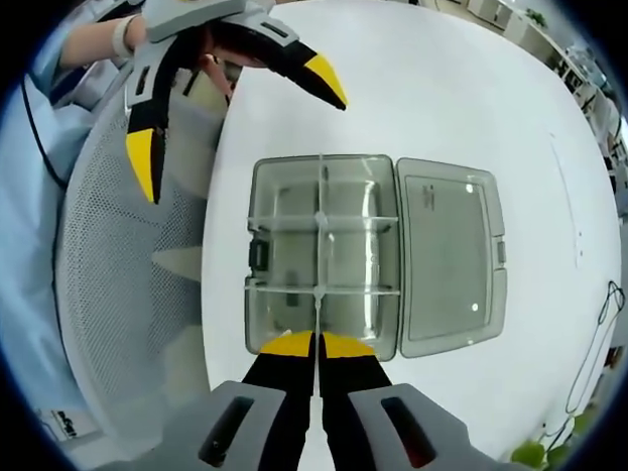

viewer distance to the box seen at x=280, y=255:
0.200 meters
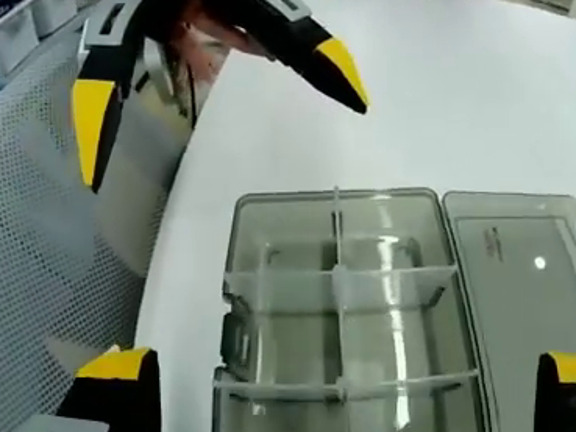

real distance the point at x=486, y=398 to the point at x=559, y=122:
0.319 meters
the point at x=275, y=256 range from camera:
0.215 meters
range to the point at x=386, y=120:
0.283 meters
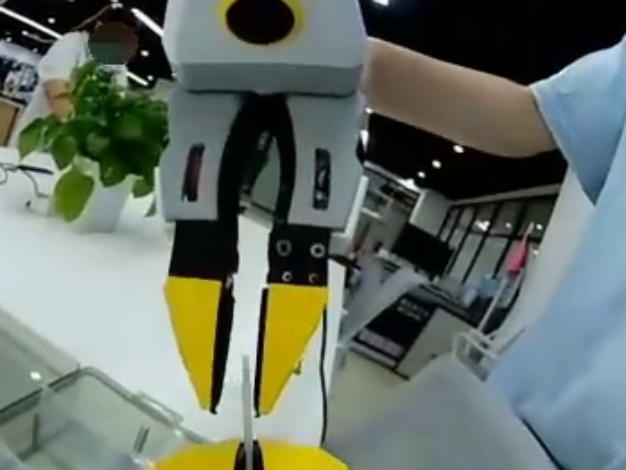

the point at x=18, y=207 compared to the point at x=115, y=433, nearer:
The point at x=115, y=433
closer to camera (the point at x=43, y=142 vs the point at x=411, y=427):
The point at x=411, y=427
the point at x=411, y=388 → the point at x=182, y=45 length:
0.339 meters
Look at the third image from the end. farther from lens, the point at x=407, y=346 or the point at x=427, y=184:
The point at x=427, y=184
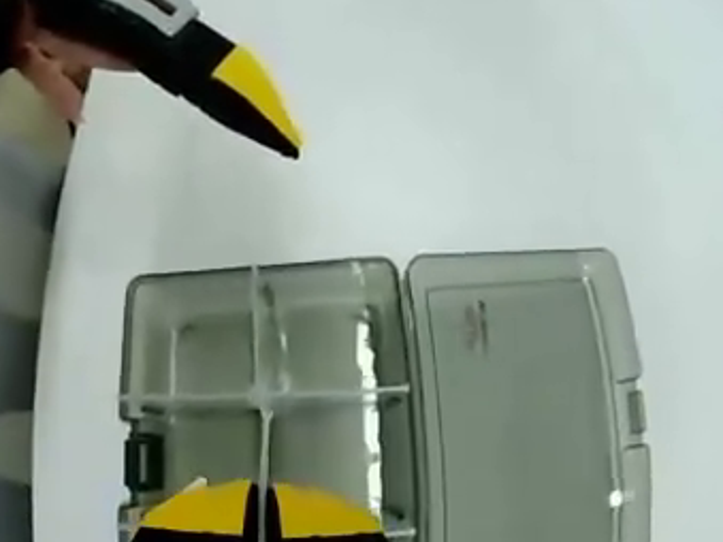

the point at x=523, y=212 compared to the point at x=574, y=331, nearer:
The point at x=574, y=331
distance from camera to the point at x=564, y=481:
0.172 meters
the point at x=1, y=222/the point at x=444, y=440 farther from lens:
The point at x=1, y=222
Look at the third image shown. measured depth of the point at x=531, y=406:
0.225 meters
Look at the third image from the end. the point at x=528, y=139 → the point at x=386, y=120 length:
0.143 meters
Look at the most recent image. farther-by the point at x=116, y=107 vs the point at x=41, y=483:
0.095 meters
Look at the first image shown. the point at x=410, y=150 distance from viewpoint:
0.200 meters
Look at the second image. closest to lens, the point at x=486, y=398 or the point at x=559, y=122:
The point at x=486, y=398
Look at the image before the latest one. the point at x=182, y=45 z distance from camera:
0.119 meters
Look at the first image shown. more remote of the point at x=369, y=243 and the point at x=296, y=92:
The point at x=296, y=92
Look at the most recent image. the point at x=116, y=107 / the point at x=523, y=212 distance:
0.277 meters
